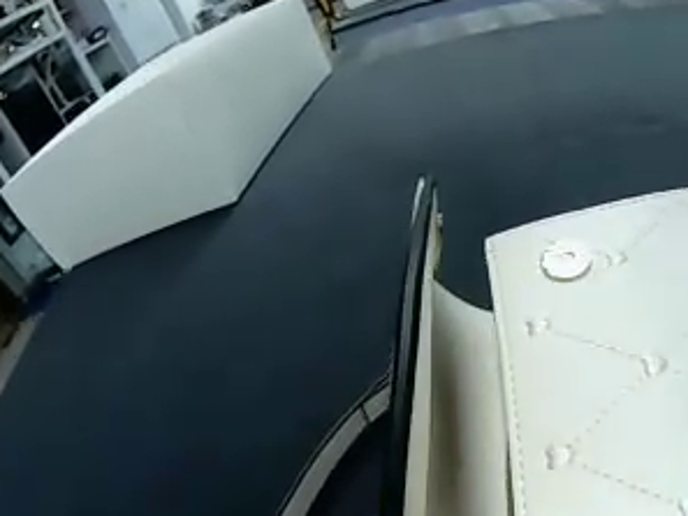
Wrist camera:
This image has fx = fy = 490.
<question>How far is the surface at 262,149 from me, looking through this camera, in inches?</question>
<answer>Looks like 20.9 in.</answer>
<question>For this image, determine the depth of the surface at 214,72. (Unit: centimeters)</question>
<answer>45.8 cm from the camera.</answer>
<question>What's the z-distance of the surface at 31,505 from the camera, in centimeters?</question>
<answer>The camera is 27.4 cm from the surface at 31,505.</answer>
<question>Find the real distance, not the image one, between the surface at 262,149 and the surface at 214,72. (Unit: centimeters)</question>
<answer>The distance is about 10.8 cm.</answer>
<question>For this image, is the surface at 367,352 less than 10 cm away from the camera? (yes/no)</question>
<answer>No</answer>
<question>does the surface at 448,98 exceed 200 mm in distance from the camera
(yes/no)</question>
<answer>Yes</answer>
